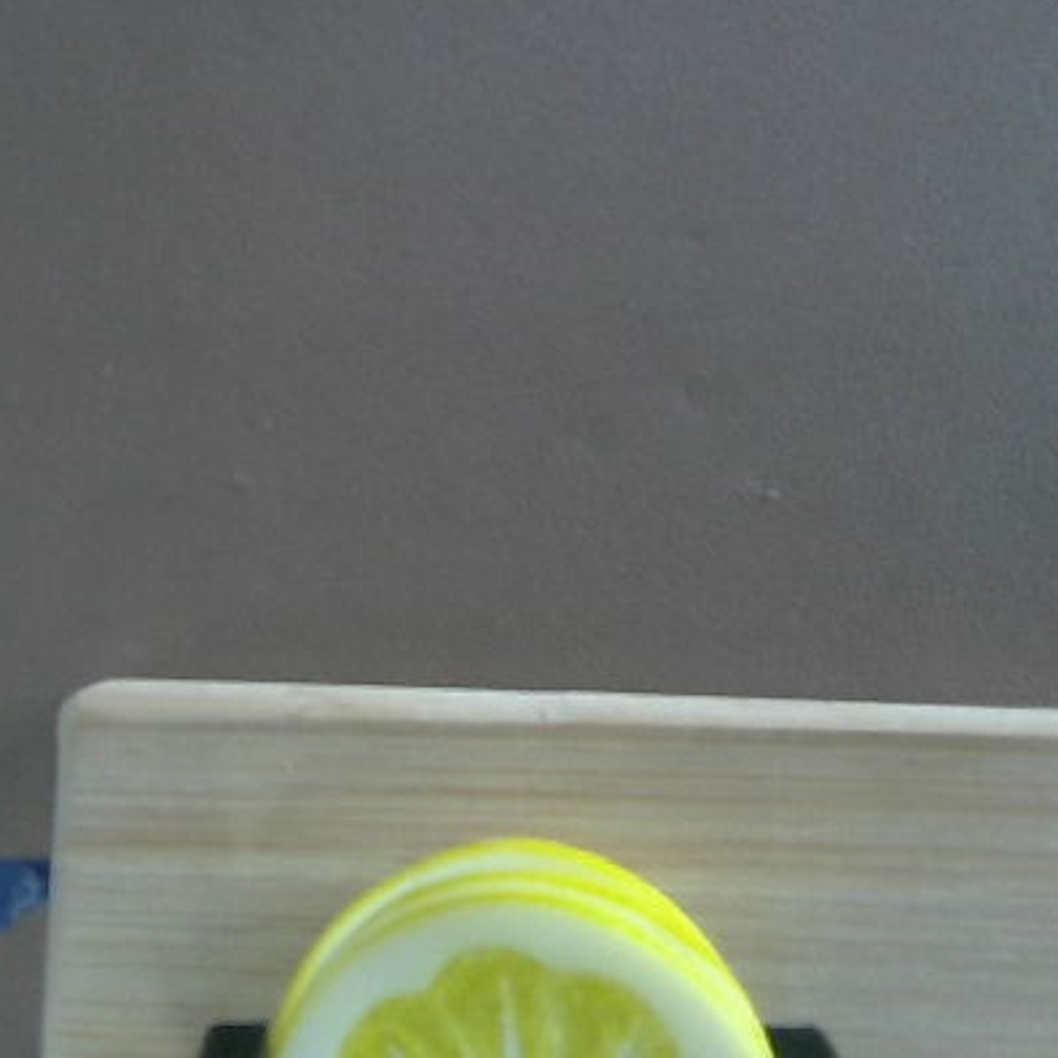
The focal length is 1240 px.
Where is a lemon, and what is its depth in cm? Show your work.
Position in the image: (503, 949)
Endpoints: (312, 949), (712, 949)
Apparent size = 712 - 312 = 400 px
Physical size ≈ 4.6 cm
Distance = focal length · physical size / apparent size = 1240 · 4.6 / 400 = 14.3 cm
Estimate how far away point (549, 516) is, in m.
0.183
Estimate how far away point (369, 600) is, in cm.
18.3
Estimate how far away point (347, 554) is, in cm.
18.4
